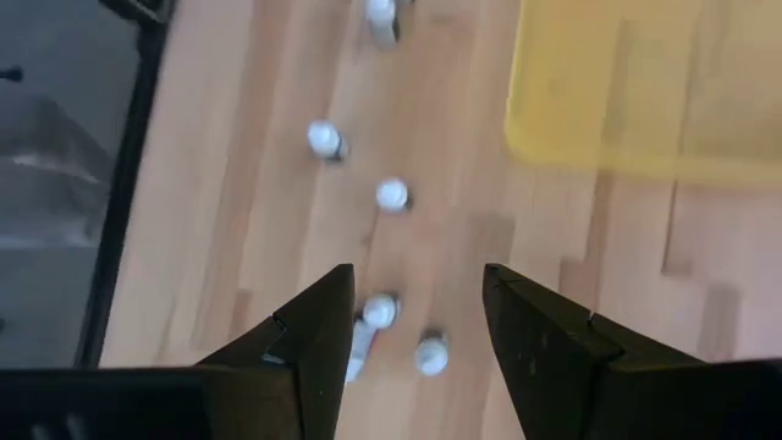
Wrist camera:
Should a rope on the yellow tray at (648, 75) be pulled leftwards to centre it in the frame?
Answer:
yes
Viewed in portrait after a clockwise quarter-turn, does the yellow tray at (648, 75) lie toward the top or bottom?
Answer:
bottom
